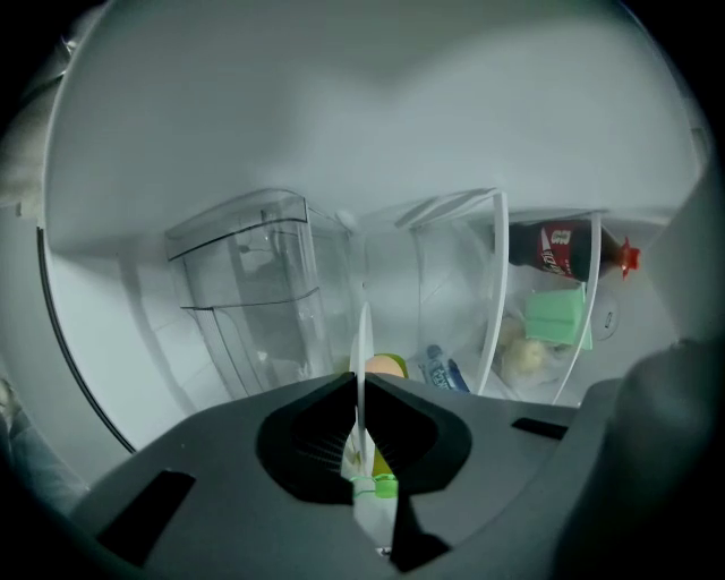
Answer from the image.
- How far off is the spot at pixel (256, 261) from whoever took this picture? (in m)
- 0.109 m.
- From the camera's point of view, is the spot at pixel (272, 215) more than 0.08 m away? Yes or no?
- Yes.
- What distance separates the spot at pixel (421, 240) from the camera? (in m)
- 0.391 m.
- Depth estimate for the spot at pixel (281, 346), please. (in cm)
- 13.0 cm.
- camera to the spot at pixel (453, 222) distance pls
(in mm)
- 371 mm.
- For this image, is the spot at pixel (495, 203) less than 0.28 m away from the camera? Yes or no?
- Yes.
